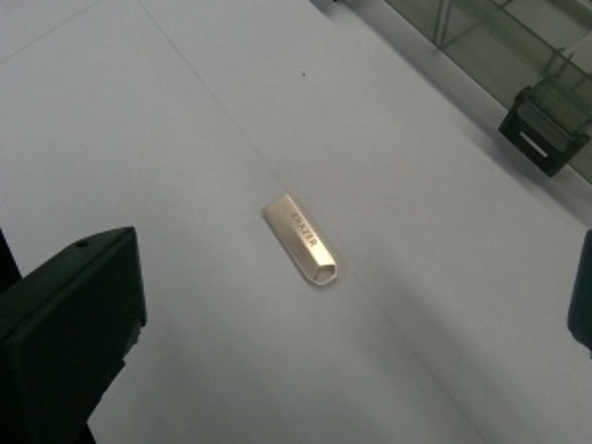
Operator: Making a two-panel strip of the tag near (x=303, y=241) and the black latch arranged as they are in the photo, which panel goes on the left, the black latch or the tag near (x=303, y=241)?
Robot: The tag.
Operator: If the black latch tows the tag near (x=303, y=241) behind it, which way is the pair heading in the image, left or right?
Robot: Right.
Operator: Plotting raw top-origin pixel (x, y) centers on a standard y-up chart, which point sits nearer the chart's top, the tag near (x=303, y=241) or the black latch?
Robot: The tag.
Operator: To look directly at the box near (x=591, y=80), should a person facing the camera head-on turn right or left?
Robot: Left.
